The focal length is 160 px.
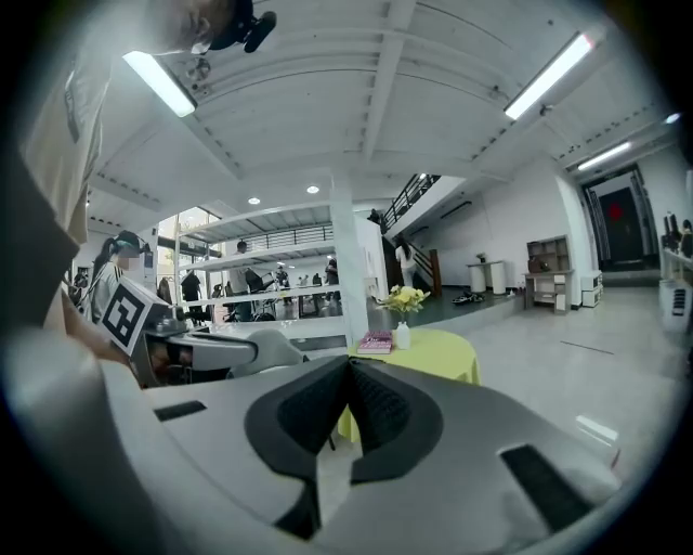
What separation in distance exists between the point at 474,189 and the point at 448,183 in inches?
37.13

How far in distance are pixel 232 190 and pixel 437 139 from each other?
318.6 centimetres

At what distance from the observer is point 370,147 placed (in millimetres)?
1857

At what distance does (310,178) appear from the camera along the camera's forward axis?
2194mm

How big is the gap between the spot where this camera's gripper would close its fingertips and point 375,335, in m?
0.86

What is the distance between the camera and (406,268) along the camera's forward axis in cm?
368.4

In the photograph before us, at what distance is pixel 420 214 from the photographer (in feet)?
14.51

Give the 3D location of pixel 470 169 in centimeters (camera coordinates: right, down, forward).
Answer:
(222.4, -188.0, 222.4)

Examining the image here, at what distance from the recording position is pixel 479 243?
360.9 cm

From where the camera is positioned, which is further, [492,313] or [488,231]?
[488,231]

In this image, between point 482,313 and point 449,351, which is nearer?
point 449,351

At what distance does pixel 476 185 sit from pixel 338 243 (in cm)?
389.6

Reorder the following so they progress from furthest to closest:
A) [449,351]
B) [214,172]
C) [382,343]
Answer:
[214,172]
[382,343]
[449,351]

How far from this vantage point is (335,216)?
60.93 inches

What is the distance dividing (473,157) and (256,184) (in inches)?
145.35

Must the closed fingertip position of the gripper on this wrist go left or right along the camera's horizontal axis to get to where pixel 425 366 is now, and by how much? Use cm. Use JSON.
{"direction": "right", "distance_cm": 31.3}

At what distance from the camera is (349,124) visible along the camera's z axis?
156.6 centimetres

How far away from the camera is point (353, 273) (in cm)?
197.5

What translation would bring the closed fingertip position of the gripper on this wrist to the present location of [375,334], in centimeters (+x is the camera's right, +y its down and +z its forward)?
(17.1, 29.9, 80.3)

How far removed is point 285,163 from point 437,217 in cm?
486.3

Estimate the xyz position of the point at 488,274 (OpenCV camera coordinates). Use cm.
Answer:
(366.4, 2.3, 343.7)

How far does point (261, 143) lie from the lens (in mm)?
1623

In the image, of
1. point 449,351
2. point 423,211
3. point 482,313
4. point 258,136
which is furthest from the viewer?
point 423,211

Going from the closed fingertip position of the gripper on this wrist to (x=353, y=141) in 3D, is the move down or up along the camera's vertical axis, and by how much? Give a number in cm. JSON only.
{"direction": "up", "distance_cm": 186.8}

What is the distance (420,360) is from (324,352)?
168.0 cm

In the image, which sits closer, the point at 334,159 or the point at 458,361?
the point at 458,361

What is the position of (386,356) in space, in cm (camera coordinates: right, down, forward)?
(17.8, 37.6, 68.9)
